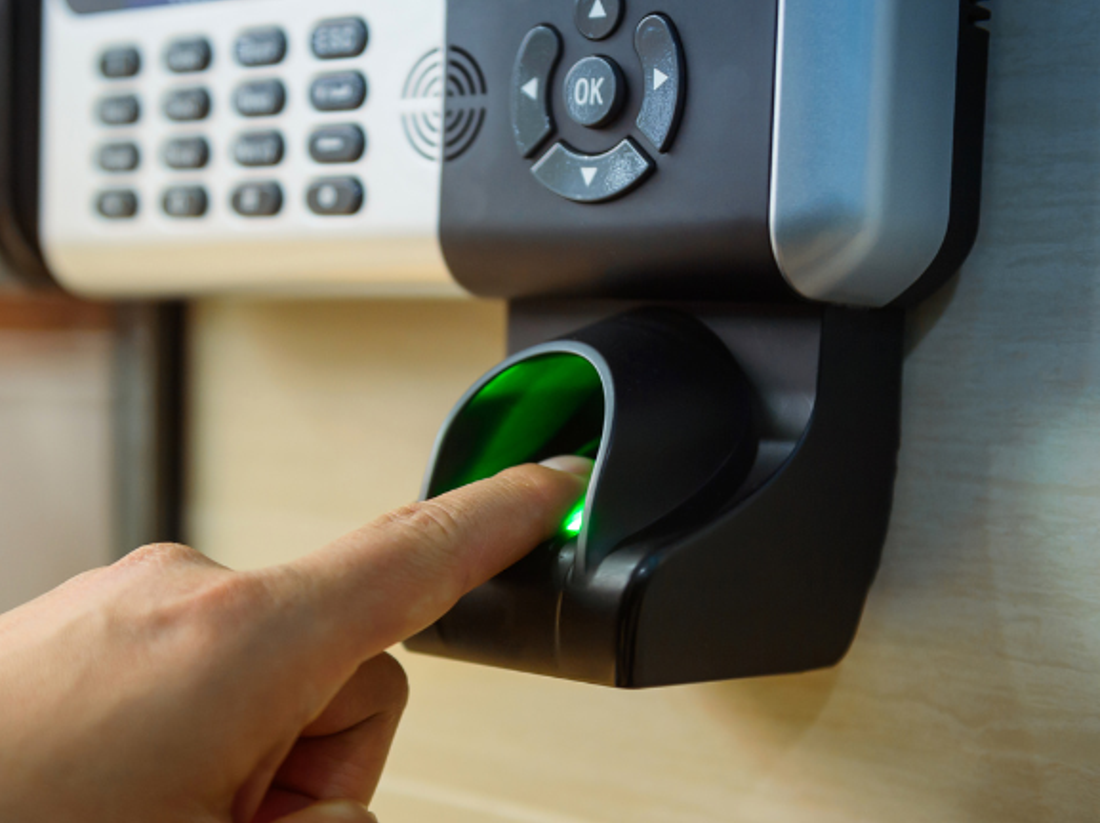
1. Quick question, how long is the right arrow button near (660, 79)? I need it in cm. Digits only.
2.2
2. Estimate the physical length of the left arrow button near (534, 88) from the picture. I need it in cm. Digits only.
2.2
